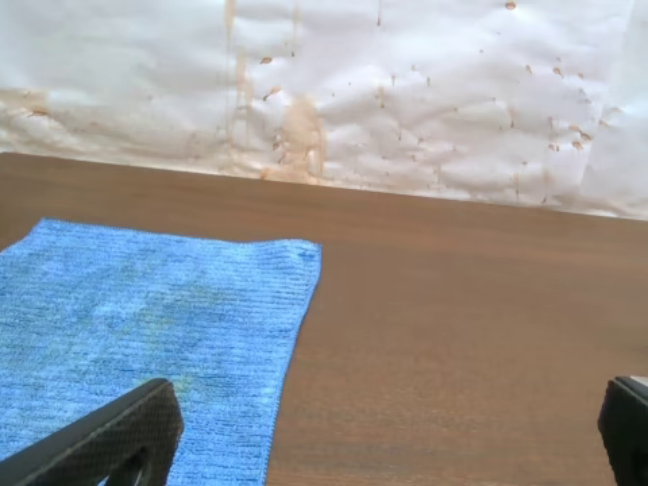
**Question:** What direction, left or right, puts the gripper in line with the cloth at (101, 308)?
**Answer:** Left

**Question:** How far ahead, along the approach direction, is the cloth at (101, 308) from the gripper fingers?
**Answer:** Around 0.204 m

